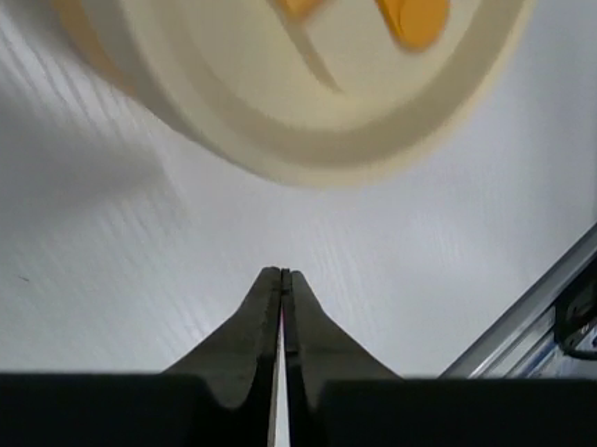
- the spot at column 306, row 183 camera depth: 0.125 m.
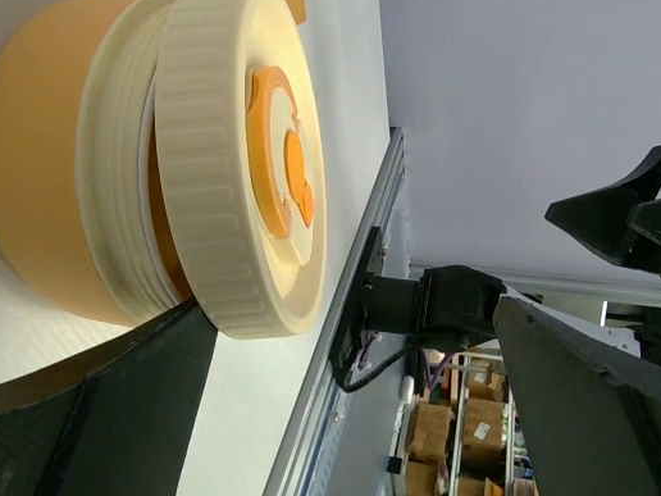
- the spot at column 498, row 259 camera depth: 0.877 m.
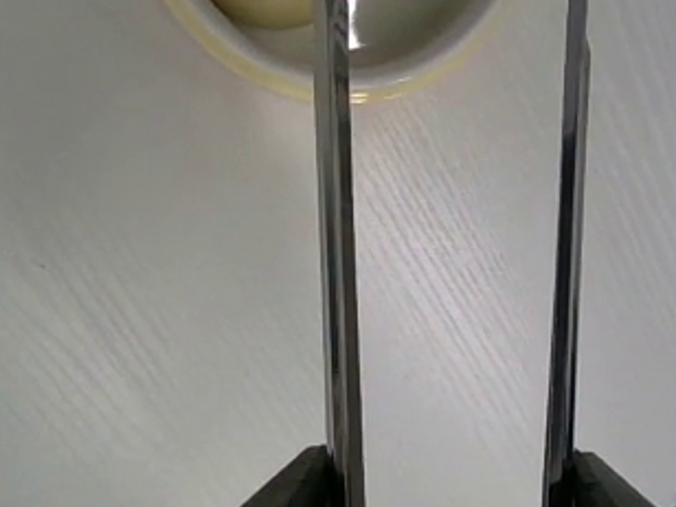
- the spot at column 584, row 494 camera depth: 0.120 m.
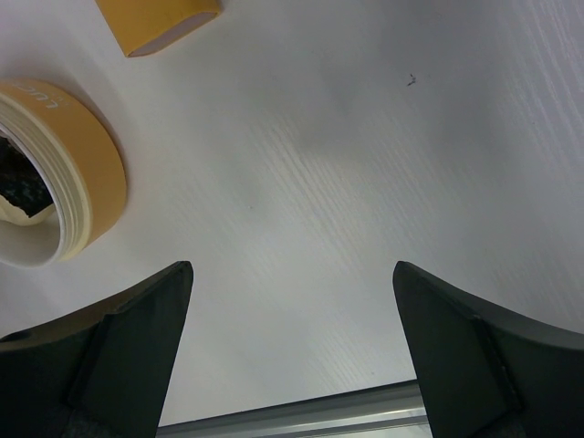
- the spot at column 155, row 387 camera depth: 0.110 m.
